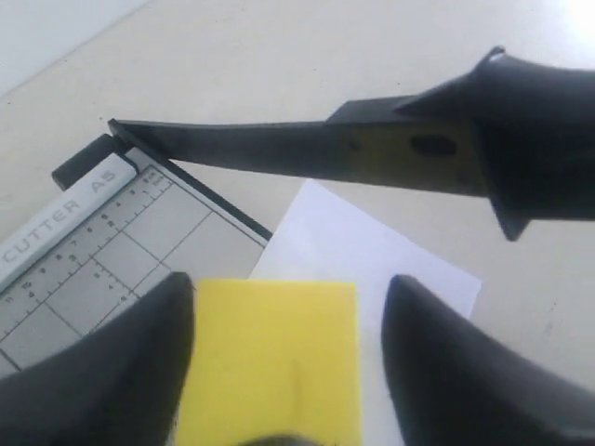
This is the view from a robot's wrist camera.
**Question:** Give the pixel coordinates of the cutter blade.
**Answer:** (280, 153)

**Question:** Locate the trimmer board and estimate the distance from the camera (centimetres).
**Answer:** (112, 269), 24.2 centimeters

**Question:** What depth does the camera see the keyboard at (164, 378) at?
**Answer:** I can't spot any keyboard.

